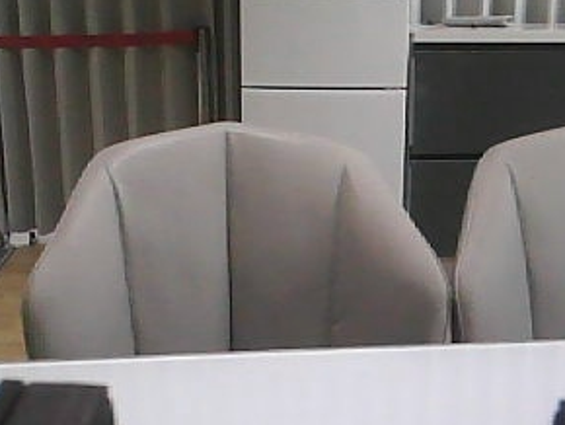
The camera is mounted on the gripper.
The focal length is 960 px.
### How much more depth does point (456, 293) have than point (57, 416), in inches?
Estimated 39.3 in.

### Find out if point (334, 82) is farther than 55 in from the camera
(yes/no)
Yes

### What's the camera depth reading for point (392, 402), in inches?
31.4 in from the camera.

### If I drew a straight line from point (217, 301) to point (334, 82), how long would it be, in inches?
79.9 in

